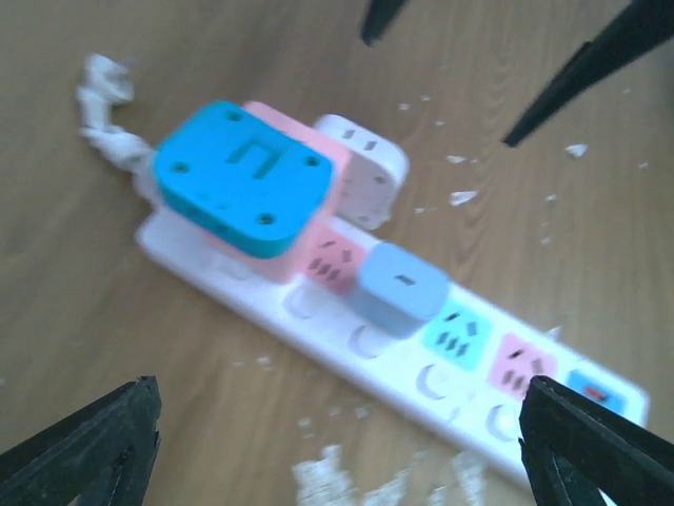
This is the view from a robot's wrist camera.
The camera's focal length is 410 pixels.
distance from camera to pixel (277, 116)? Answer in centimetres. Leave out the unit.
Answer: 20.7
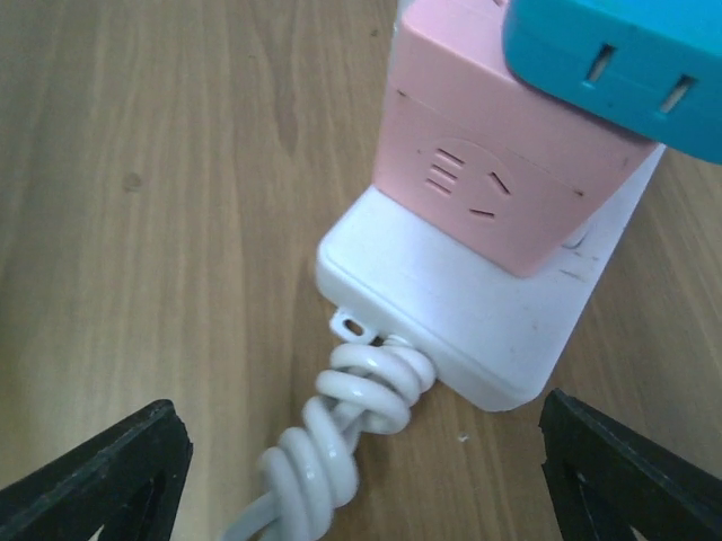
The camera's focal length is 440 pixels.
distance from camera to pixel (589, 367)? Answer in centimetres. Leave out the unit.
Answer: 15.9
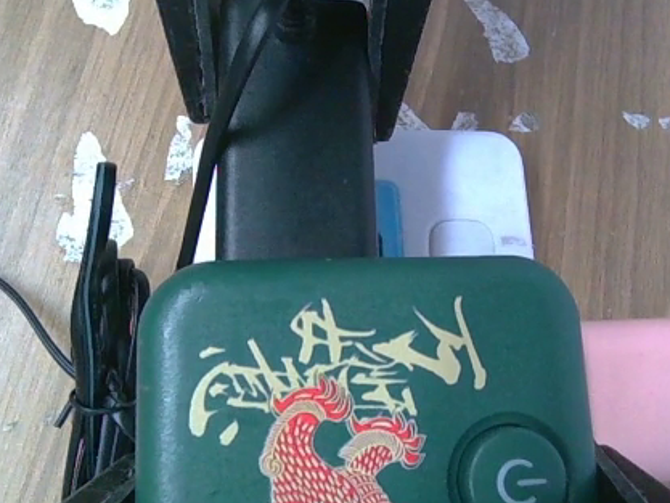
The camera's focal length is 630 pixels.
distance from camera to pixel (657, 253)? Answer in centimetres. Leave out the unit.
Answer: 18.4
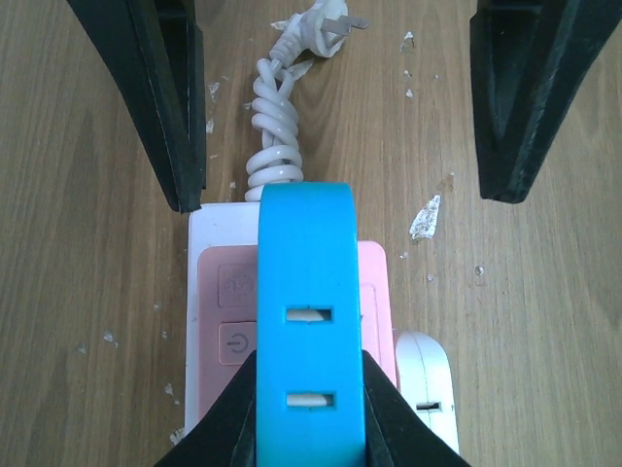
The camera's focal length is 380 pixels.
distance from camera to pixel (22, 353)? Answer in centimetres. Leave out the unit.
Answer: 19.8
